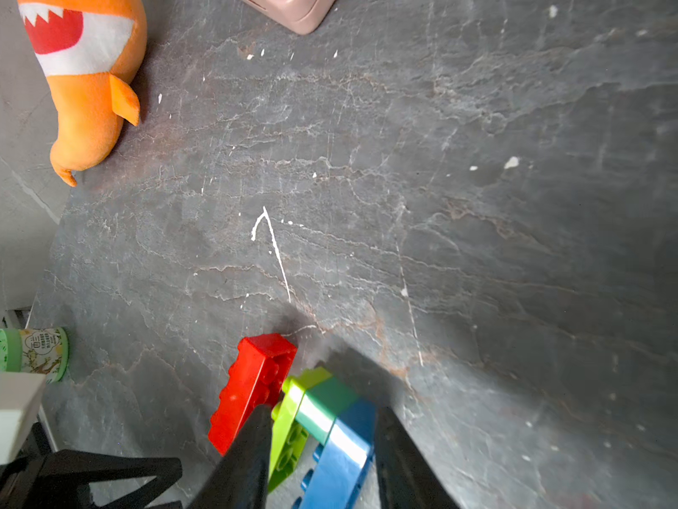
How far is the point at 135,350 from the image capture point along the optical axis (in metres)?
0.255

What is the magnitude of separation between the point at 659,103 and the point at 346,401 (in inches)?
6.91

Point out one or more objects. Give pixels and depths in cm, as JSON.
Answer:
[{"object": "bricks", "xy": [320, 415], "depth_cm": 13.2}]

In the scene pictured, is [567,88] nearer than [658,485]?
No

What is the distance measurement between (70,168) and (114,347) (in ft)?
0.669

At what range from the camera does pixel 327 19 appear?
198 mm

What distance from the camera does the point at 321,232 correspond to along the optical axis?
0.179 metres

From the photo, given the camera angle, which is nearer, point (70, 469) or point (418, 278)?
point (418, 278)

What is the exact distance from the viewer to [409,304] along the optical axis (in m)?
0.150

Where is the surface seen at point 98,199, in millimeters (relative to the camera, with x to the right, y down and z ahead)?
(-285, -60, 324)

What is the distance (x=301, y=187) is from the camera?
0.625 ft

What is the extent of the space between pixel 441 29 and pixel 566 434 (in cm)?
19.0

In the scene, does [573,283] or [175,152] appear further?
[175,152]

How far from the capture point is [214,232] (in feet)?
0.736

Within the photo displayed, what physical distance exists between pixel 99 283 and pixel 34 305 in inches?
7.25

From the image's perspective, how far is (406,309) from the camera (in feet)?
0.493

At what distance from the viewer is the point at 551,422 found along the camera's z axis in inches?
4.70

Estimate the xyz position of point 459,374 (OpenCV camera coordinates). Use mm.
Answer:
(56, 52, 136)
